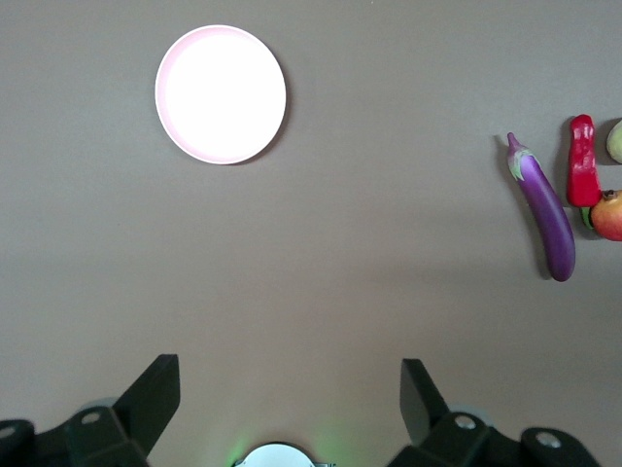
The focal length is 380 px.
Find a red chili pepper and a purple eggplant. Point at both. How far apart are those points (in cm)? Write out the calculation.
Red chili pepper: pixel (584, 194), depth ≈ 56.4 cm
Purple eggplant: pixel (554, 226), depth ≈ 57.3 cm
Gap across the image ≈ 6.3 cm
Depth gap = 57.3 - 56.4 = 0.9 cm
Distance = √(gap across the image² + depth gap²) = √(6.3² + 0.9²) = 6.4 cm
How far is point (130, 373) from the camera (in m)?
0.68
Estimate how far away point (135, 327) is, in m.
0.67
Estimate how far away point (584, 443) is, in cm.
65.9
